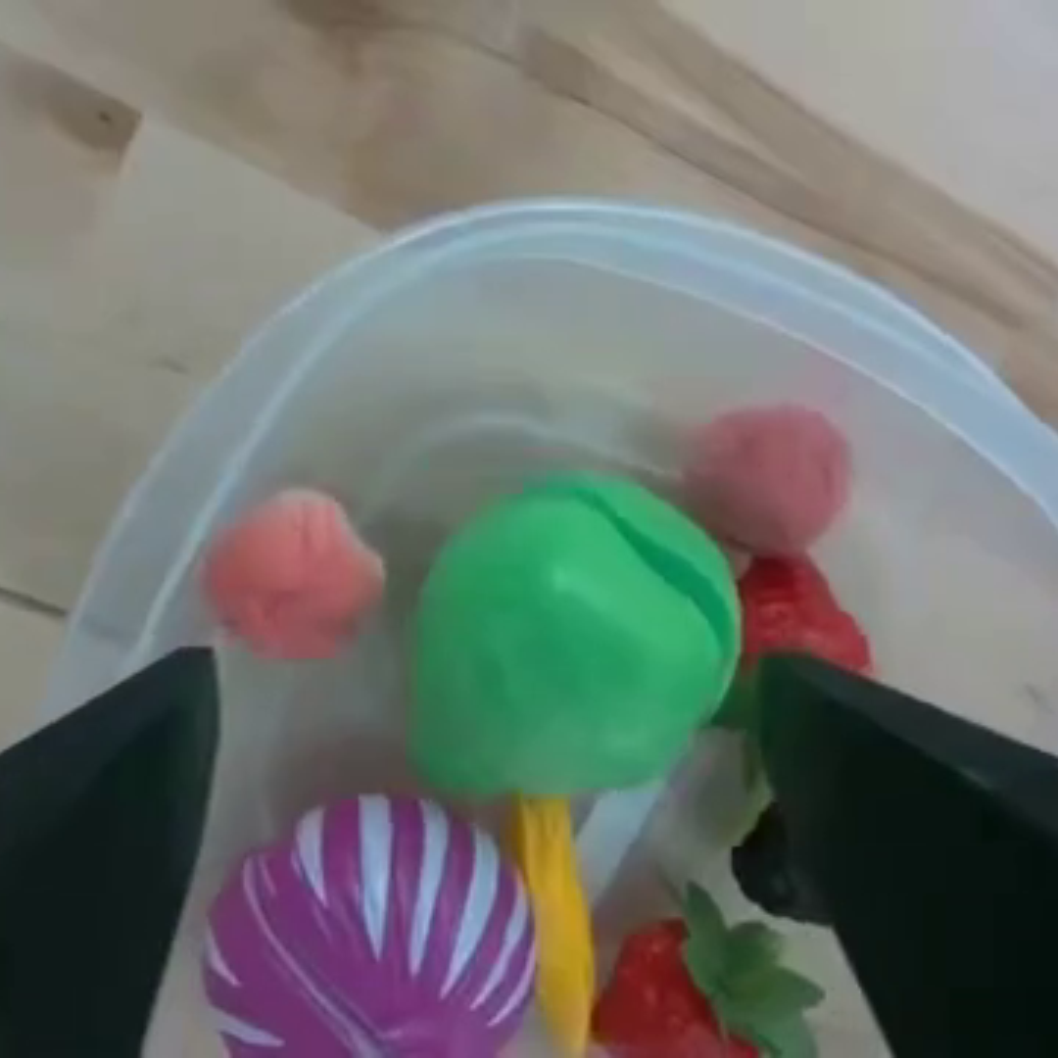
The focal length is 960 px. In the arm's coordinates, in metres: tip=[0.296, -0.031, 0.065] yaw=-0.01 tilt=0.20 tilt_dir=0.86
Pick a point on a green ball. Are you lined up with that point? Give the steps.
Green ball: at (577, 606)
Spot straight below the gripper: (467, 610)
Error right in the image ~ 0.015 m
Error up in the image ~ 0.001 m
Image right, in the arm's axes = (cos(yaw), sin(yaw)) = (cos(-0.01), sin(-0.01)) = (1.000, -0.010)
Image up, in the arm's axes = (-sin(yaw), cos(yaw)) = (0.010, 1.000)
Move = error right * image right + error up * image up = 0.015 * (1.000, -0.010) + 0.001 * (0.010, 1.000) = (0.015, 0.001) m
Target = tip + move = (0.296, -0.031) + (0.015, 0.001) = (0.311, -0.030) m
Length of the move = sqrt(0.015**2 + 0.001**2) = 0.015 m
Lined up (within 0.02 m)? 0.015 < 0.02, so yes
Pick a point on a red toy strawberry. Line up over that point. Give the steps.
Red toy strawberry: at (700, 1000)
Spot straight below the gripper: (467, 610)
Error right in the image ~ 0.051 m
Error up in the image ~ -0.088 m
Image right, in the arm's axes = (cos(yaw), sin(yaw)) = (cos(-0.01), sin(-0.01)) = (1.000, -0.010)
Image up, in the arm's axes = (-sin(yaw), cos(yaw)) = (0.010, 1.000)
Move = error right * image right + error up * image up = 0.051 * (1.000, -0.010) + (-0.088) * (0.010, 1.000) = (0.050, -0.089) m
Target = tip + move = (0.296, -0.031) + (0.050, -0.089) = (0.346, -0.120) m
Length of the move = sqrt(0.050**2 + (-0.089)**2) = 0.102 m
Lined up before moving (within 0.02 m)? 0.102 >= 0.02, so no
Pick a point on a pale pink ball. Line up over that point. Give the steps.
Pale pink ball: at (295, 574)
Spot straight below the gripper: (467, 610)
Error right in the image ~ -0.025 m
Error up in the image ~ 0.005 m
Image right, in the arm's axes = (cos(yaw), sin(yaw)) = (cos(-0.01), sin(-0.01)) = (1.000, -0.010)
Image up, in the arm's axes = (-sin(yaw), cos(yaw)) = (0.010, 1.000)
Move = error right * image right + error up * image up = -0.025 * (1.000, -0.010) + 0.005 * (0.010, 1.000) = (-0.025, 0.005) m
Target = tip + move = (0.296, -0.031) + (-0.025, 0.005) = (0.271, -0.026) m
Length of the move = sqrt((-0.025)**2 + 0.005**2) = 0.025 m
Lined up before moving (within 0.02 m)? 0.025 >= 0.02, so no
